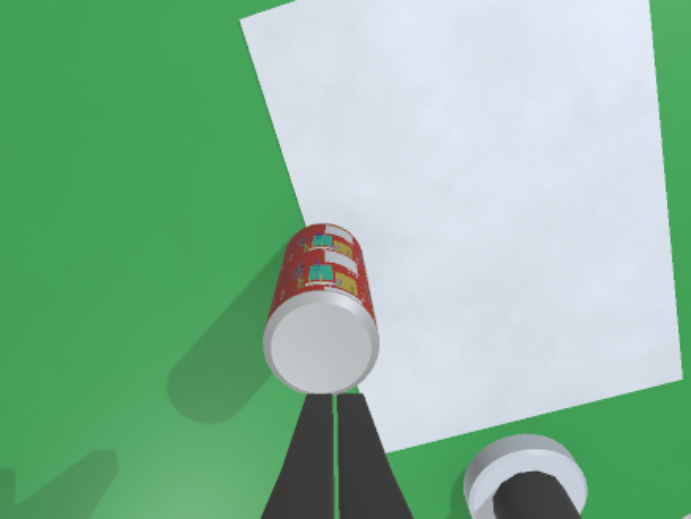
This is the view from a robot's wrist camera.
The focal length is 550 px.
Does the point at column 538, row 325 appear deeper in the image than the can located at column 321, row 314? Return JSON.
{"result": true}

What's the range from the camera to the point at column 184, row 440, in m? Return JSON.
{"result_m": 0.413}

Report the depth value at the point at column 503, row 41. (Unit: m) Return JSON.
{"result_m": 0.335}

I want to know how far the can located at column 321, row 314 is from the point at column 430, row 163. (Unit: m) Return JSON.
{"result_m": 0.157}

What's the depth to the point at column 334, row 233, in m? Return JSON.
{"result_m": 0.338}

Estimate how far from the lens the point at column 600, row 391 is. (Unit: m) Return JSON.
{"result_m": 0.408}

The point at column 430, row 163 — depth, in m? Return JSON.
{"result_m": 0.355}

